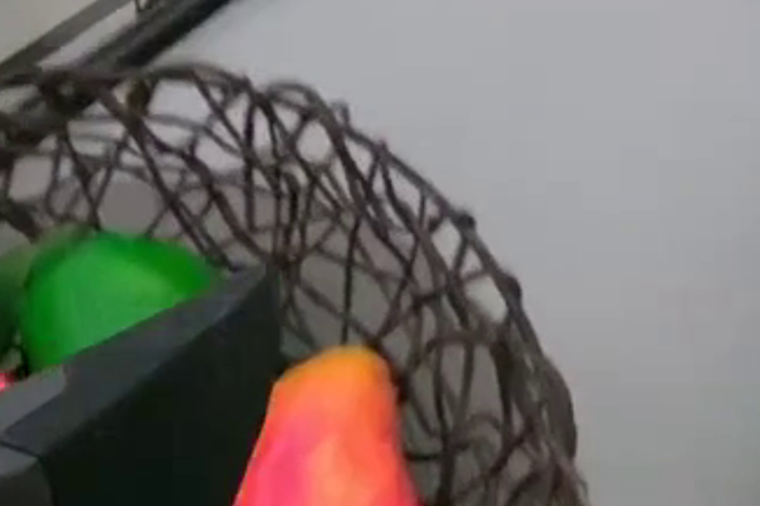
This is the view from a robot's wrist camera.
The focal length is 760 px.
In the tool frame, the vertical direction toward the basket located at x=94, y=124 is down.
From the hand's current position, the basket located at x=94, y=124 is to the left.
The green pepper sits 204 mm from the gripper's fingertips.
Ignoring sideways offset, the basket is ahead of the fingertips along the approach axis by 181 mm.
